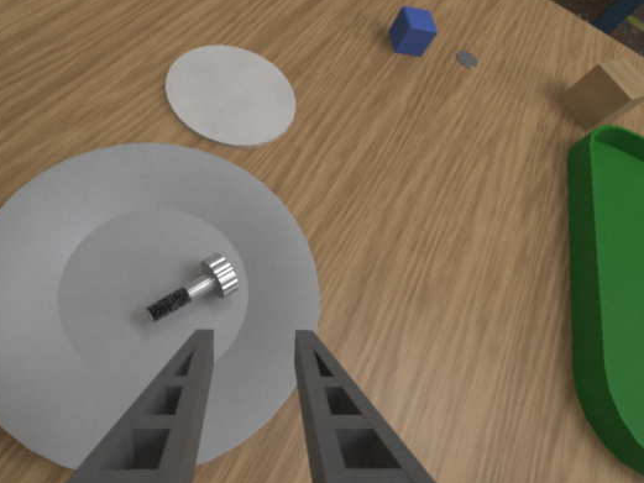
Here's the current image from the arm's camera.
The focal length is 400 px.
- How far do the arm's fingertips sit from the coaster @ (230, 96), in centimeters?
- 23.7cm.
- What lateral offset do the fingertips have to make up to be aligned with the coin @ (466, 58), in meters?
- Right by 0.205m.
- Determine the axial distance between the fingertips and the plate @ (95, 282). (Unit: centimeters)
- 11.6cm.
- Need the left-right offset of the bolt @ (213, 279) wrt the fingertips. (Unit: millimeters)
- Left by 23mm.
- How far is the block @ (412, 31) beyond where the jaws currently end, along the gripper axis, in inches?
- 11.6in.
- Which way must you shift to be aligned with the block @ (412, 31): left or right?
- Right.
